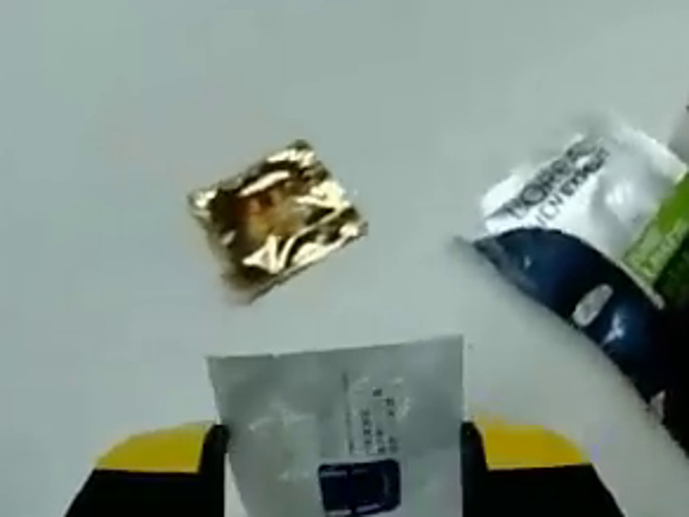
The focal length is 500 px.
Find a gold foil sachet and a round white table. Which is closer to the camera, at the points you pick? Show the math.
Gold foil sachet: pixel (277, 216), depth ≈ 22.3 cm
Round white table: pixel (232, 10), depth ≈ 32.5 cm
Depths: 22.3 < 32.5
Closer: gold foil sachet
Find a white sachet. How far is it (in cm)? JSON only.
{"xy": [343, 435], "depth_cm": 12.3}
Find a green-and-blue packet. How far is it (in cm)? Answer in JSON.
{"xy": [652, 282], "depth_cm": 17.6}
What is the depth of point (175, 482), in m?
0.08
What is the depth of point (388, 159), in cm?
23.3
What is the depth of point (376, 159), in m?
0.23
